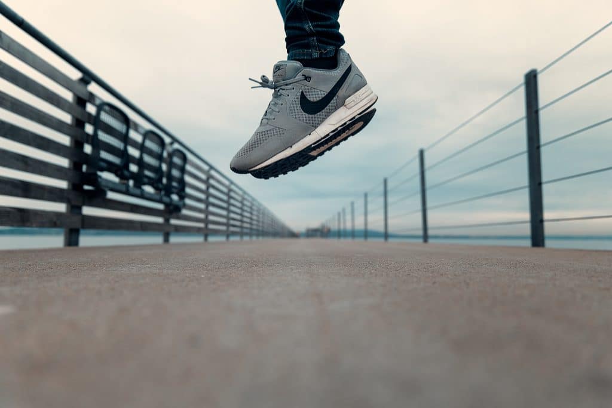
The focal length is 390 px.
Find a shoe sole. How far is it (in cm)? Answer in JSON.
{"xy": [323, 135], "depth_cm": 66.2}
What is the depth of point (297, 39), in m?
0.662
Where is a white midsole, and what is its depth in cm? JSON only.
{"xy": [329, 124], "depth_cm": 66.7}
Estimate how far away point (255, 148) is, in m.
0.639
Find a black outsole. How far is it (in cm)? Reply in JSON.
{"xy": [316, 149], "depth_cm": 67.6}
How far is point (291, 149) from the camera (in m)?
0.654
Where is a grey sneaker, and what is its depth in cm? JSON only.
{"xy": [306, 117], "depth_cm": 66.0}
